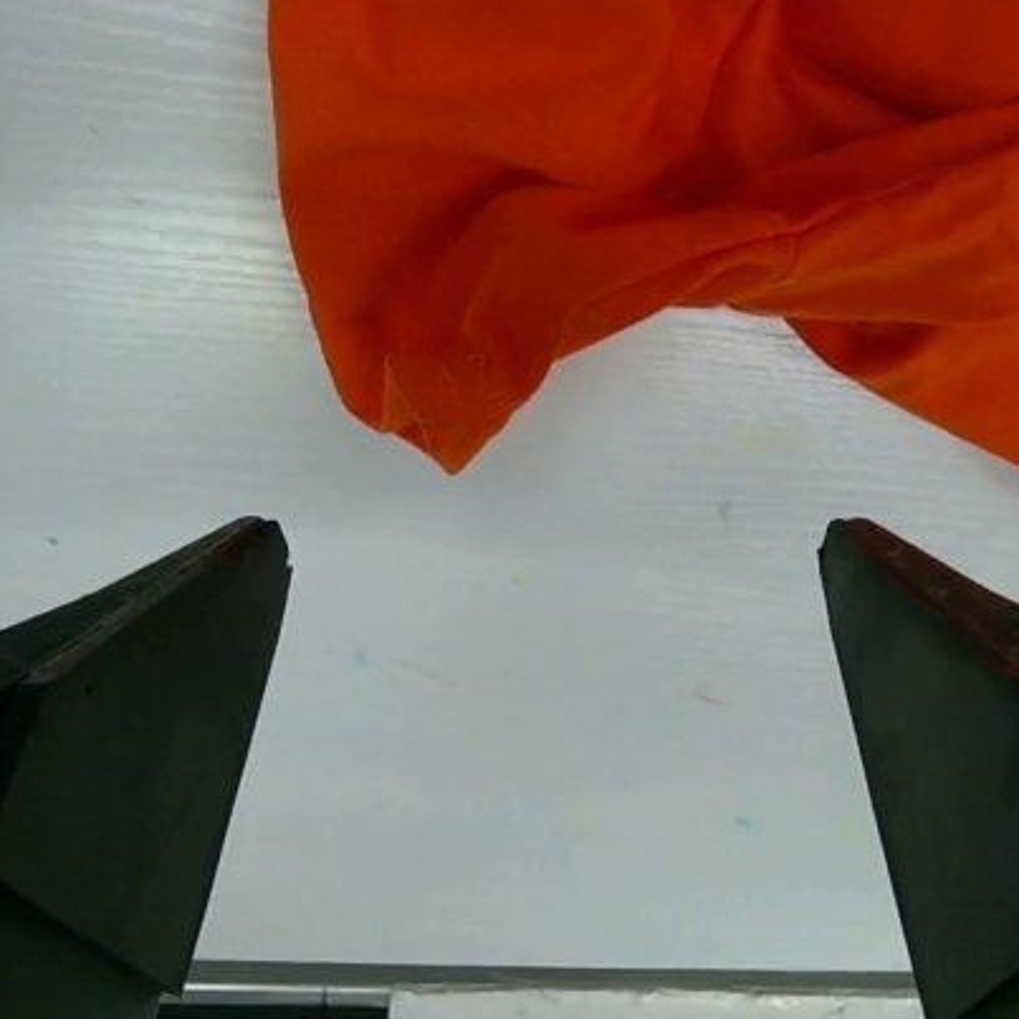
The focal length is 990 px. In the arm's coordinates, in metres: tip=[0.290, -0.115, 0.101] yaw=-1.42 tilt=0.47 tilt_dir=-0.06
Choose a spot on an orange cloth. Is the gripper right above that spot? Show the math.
Orange cloth: pixel (878, 77)
Where the gripper would land: (525, 334)
Offset right in the picture ≈ 0.069 m
Offset up in the picture ≈ 0.058 m
Picture right, in the arm's axes = (cos(yaw), sin(yaw)) = (cos(-1.42), sin(-1.42)) = (0.150, -0.989)
Picture up, in the arm's axes = (-sin(yaw), cos(yaw)) = (0.989, 0.150)
Move = offset right * picture right + offset up * picture up = 0.069 * (0.150, -0.989) + 0.058 * (0.989, 0.150) = (0.068, -0.060) m
New position = tip + move = (0.290, -0.115) + (0.068, -0.060) = (0.358, -0.175) m
Length of the move = sqrt(0.068^2 + (-0.060)^2) = 0.091 m
Lined up (within 0.02 m)? 0.091 >= 0.02, so no
